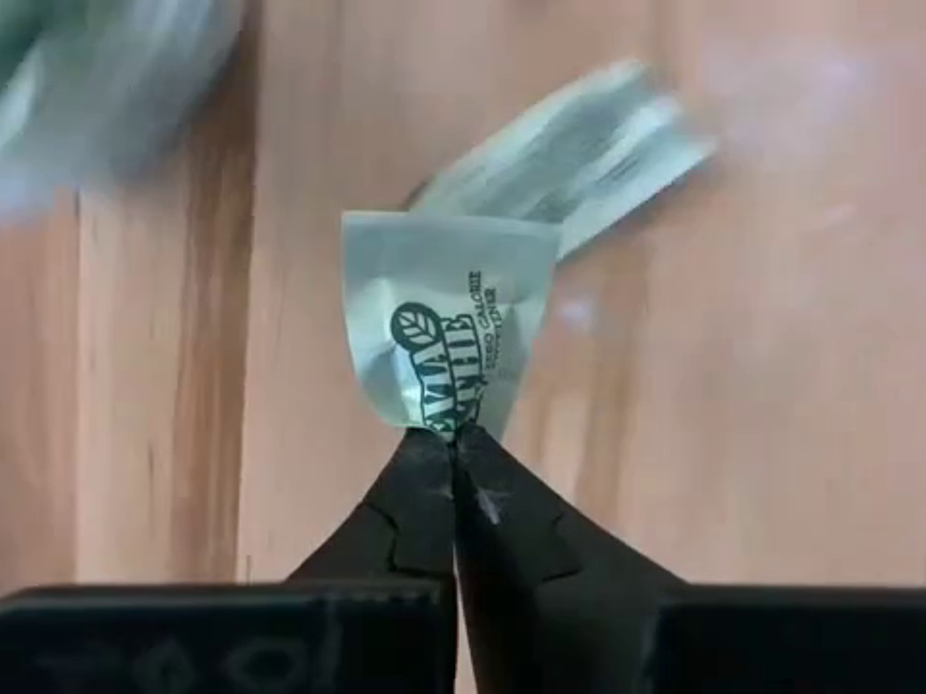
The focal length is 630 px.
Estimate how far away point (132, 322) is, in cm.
15.7
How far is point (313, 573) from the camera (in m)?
0.06
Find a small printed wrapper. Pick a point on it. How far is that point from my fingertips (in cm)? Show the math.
Where the fingertips would meet: at (456, 462), depth ≈ 11.0 cm
Small printed wrapper: at (600, 145), depth ≈ 14.7 cm
Forward = object depth - fingertip depth = 14.7 - 11.0 = 3.7 cm
Right of the fingertips ≈ 3.8 cm
Down from the fingertips ≈ -6.8 cm
Distance = √(forward² + right² + down²) = √(3.7² + 3.8² + (-6.8)²) = 8.6 cm
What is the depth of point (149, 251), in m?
0.15
